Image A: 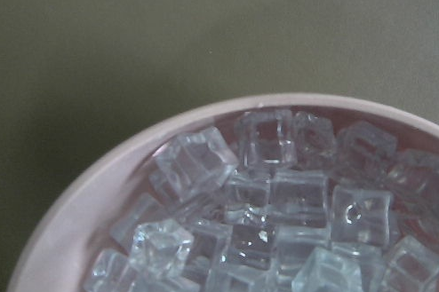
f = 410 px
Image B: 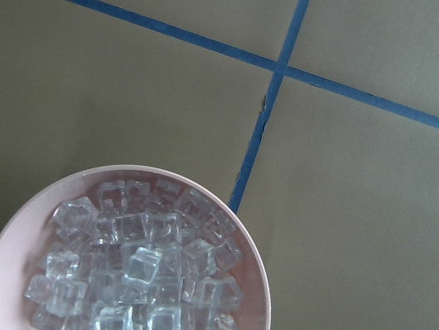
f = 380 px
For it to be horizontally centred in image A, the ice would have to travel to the left.
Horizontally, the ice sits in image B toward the left.
